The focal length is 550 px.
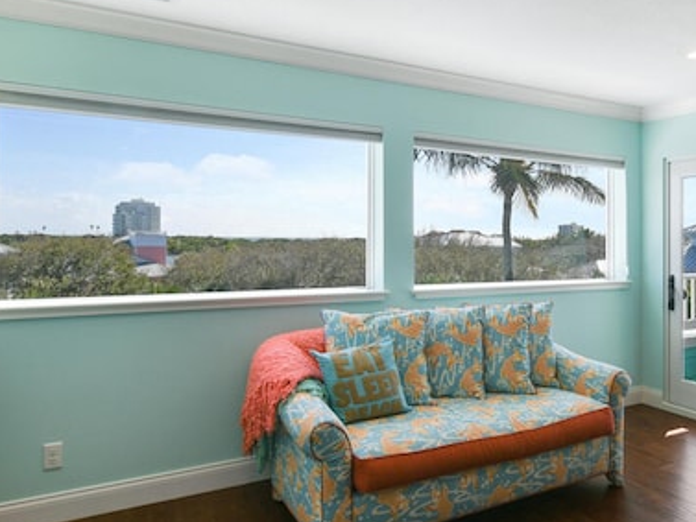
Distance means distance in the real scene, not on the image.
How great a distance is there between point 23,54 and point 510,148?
2.98 meters

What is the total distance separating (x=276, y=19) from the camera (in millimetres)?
2869

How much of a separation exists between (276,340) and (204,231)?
0.78 meters

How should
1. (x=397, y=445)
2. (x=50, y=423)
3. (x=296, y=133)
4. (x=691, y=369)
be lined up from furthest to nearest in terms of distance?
1. (x=691, y=369)
2. (x=296, y=133)
3. (x=50, y=423)
4. (x=397, y=445)

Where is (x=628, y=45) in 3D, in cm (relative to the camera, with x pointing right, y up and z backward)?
(162, 125, -299)

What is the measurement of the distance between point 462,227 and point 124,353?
2337mm

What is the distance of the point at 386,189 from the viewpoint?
3.54m

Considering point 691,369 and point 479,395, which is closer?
point 479,395

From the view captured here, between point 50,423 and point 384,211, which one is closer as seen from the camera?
point 50,423

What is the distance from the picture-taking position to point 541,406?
2817 mm

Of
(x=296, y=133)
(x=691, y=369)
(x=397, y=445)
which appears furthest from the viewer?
(x=691, y=369)

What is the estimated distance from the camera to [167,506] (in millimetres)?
3021

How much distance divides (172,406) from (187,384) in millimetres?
132

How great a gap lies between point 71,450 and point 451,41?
293 cm

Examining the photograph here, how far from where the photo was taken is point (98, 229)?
3.11 metres

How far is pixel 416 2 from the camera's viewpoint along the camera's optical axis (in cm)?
258

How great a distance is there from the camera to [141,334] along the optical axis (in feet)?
9.93

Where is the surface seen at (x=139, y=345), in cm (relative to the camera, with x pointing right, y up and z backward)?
(-107, -44, -302)

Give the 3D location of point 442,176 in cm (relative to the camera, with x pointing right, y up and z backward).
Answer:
(69, 61, -390)

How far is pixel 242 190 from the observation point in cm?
337

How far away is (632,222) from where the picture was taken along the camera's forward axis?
4445 mm

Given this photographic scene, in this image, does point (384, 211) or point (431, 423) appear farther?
point (384, 211)

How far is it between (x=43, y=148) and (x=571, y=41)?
289cm
